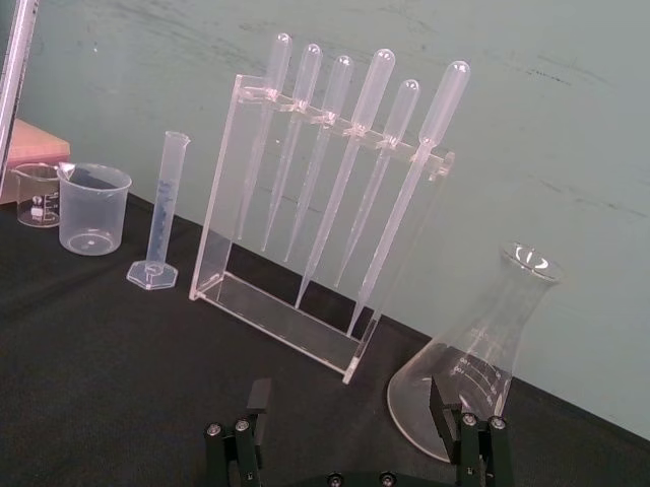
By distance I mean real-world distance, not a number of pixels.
Going straight from pixel (413, 272) to pixel (234, 259) covers 34.4 cm.
Measured from the camera, the farther of pixel (234, 259) and pixel (337, 337) is pixel (234, 259).
From the look of it, pixel (413, 272) is 66.8 cm from the camera.
Pixel (155, 342) appears at a camera distance of 29.4 cm.
